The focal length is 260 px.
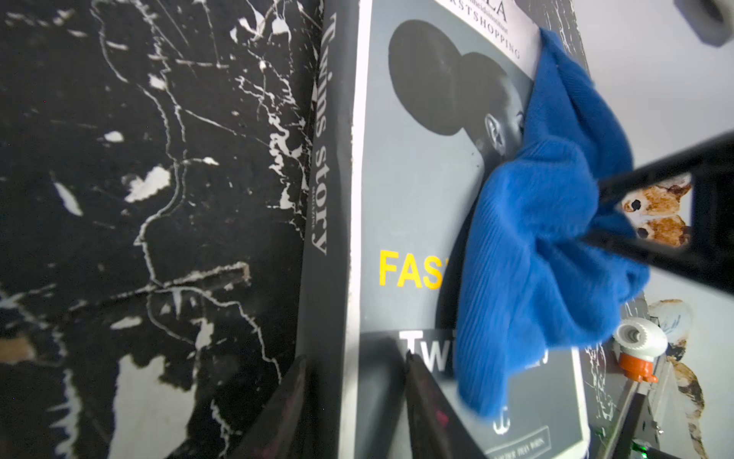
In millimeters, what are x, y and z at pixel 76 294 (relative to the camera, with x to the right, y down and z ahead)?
(-79, 18, 71)

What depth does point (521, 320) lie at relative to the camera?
120 millimetres

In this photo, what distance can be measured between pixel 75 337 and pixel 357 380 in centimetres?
8.0

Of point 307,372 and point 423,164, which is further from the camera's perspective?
point 423,164

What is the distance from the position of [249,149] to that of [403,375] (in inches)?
3.91

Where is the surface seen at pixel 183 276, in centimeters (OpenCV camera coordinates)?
(-5.8, 1.6, 8.5)

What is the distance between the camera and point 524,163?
0.127 metres

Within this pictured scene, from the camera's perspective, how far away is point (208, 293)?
88mm

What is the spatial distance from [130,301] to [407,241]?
9.3 centimetres

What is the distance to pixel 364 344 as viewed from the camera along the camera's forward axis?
0.086 metres

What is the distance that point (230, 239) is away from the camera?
3.68 inches

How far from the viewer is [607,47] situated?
45.1cm

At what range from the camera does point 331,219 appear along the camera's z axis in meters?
0.094

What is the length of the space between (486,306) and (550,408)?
0.094m

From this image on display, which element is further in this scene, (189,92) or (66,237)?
(189,92)

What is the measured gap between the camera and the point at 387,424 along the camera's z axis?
0.281 feet

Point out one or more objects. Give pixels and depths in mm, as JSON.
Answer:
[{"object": "cover", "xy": [417, 199], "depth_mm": 109}, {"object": "blue cloth", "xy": [536, 238], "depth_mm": 132}, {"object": "white spray bottle", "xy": [639, 341], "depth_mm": 294}]

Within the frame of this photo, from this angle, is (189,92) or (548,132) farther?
(548,132)
